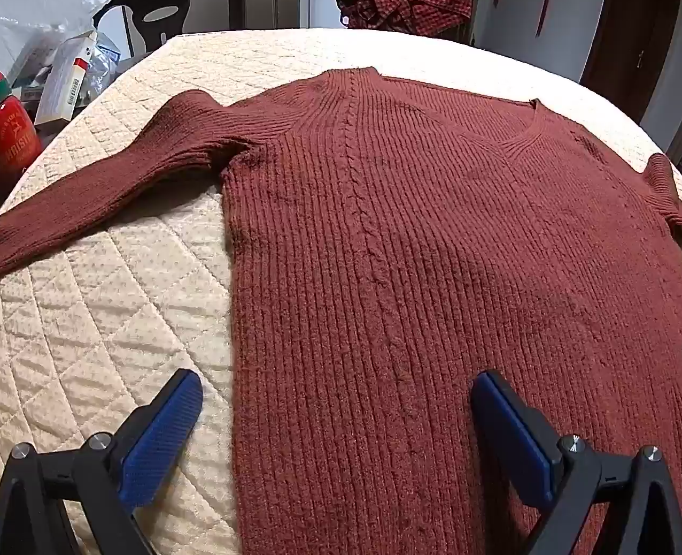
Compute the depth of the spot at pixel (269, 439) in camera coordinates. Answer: 3.8 inches
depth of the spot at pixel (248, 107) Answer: 8.6 inches
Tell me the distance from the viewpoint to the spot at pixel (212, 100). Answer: 7.7 inches
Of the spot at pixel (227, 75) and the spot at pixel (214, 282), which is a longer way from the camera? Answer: the spot at pixel (227, 75)
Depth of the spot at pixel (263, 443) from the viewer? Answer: 3.7 inches
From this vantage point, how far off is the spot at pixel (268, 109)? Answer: 8.5 inches
